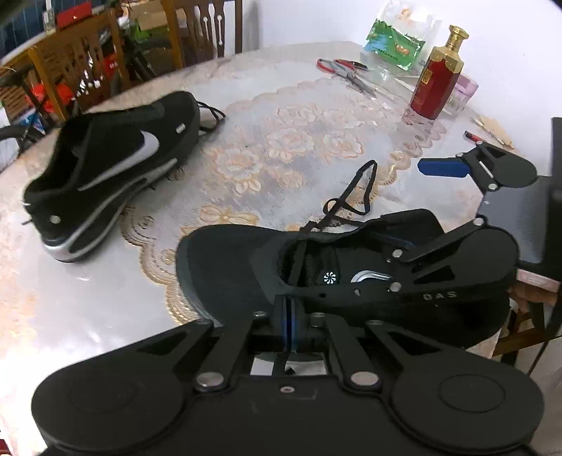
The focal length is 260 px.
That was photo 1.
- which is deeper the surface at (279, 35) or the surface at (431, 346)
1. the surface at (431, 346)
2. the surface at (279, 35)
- 2
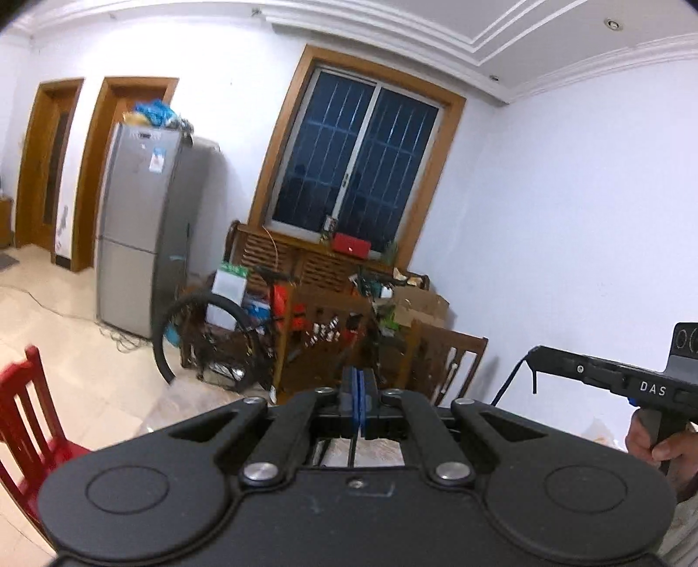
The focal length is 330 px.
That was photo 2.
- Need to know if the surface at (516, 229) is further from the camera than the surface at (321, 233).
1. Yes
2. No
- 2
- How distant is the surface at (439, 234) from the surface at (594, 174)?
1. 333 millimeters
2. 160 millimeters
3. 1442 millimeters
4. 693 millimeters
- 3
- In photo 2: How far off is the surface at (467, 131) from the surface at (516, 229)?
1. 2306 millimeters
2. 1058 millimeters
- 2
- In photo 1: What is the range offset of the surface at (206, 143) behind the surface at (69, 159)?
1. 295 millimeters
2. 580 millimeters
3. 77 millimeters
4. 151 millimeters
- 4
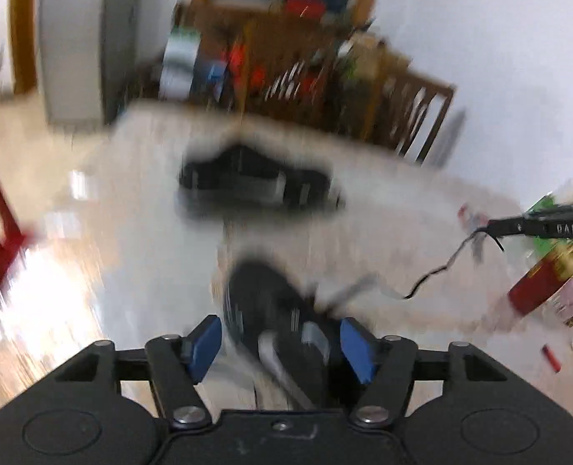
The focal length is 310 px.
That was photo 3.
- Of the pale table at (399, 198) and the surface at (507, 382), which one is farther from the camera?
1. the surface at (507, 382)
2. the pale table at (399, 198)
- 2
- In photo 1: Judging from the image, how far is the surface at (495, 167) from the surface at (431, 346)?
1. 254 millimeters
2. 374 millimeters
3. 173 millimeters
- 3
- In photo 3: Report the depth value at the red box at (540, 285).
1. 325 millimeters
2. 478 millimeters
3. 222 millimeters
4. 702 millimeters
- 2
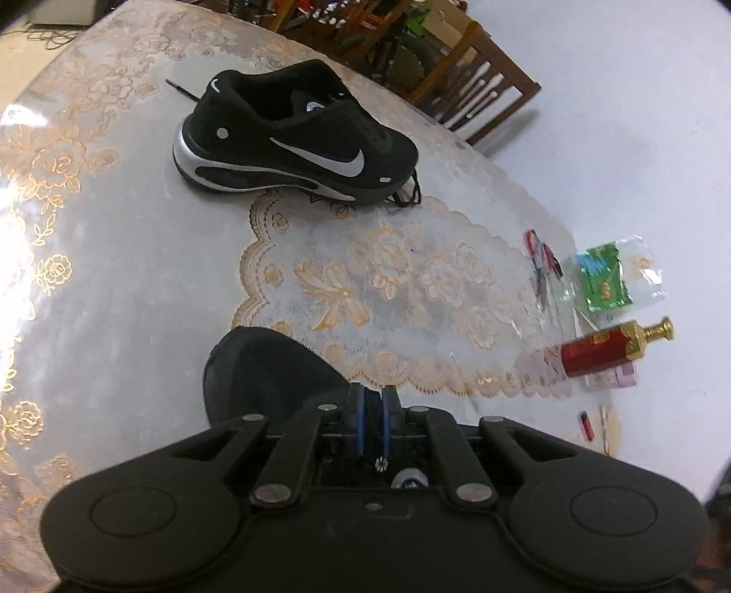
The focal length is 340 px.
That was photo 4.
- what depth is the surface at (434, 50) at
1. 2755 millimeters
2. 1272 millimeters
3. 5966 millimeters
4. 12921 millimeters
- 2
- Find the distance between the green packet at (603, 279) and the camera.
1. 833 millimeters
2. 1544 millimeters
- 1
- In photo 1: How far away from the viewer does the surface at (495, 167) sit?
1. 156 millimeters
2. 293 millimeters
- 1
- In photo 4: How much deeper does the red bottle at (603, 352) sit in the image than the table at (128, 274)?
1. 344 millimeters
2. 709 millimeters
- 1
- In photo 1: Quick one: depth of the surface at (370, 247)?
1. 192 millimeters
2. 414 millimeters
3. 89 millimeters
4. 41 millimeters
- 1
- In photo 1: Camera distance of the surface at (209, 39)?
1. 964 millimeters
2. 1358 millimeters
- 1
